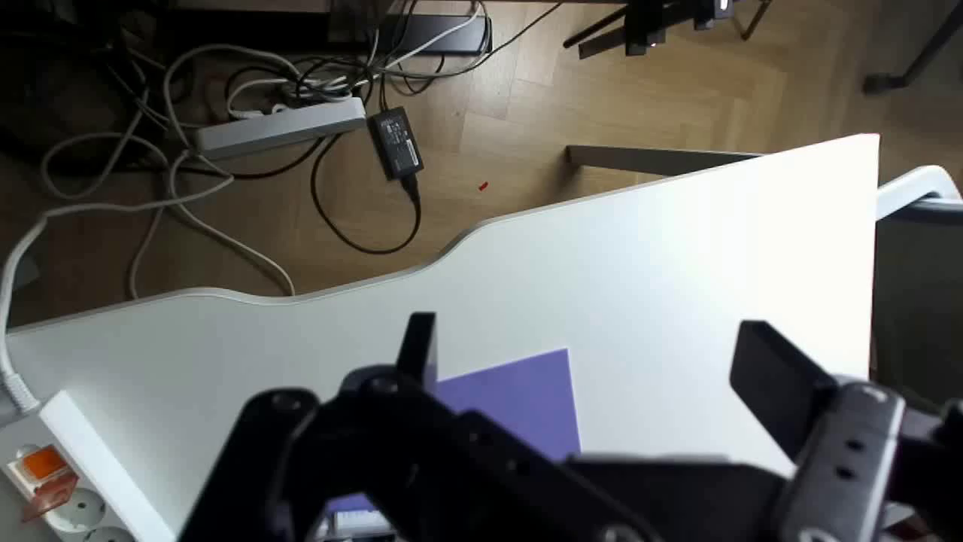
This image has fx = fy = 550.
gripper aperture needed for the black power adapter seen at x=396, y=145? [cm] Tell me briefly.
The black power adapter seen at x=396, y=145: about 8.3 centimeters.
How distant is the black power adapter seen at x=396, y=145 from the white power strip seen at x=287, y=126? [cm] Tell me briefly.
About 24.6 centimeters.
